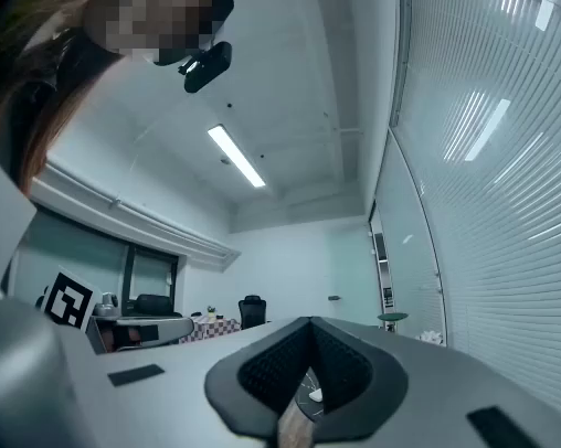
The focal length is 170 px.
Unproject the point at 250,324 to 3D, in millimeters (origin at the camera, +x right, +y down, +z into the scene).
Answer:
(-609, 1834, 2790)

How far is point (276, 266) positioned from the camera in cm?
328.9

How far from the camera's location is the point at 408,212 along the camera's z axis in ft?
3.474

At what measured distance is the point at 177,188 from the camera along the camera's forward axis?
2926 mm

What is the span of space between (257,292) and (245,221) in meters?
1.695

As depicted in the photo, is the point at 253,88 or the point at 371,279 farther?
the point at 371,279

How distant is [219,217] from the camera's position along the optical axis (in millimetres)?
3873

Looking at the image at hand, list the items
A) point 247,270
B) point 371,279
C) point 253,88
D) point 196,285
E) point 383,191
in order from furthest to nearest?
point 247,270
point 196,285
point 371,279
point 253,88
point 383,191

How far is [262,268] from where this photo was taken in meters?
3.401

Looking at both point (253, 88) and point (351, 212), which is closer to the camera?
point (253, 88)

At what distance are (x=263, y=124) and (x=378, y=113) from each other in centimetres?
168.9

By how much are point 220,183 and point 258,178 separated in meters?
1.466

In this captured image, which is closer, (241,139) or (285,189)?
(241,139)

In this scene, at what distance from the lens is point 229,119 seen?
2.233m

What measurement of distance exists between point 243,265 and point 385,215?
2976 mm

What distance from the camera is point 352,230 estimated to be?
2.927 metres

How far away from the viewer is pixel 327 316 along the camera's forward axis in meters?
2.562

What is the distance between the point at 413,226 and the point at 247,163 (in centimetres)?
214.8

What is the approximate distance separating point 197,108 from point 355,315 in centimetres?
405.0

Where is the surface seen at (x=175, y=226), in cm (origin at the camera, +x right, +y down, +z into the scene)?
(-166.7, 2.5, 250.4)

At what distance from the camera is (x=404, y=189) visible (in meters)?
1.063

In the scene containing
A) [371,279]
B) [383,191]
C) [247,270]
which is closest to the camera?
[383,191]

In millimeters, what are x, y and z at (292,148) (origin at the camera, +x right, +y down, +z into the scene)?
(178, -1346, 2862)
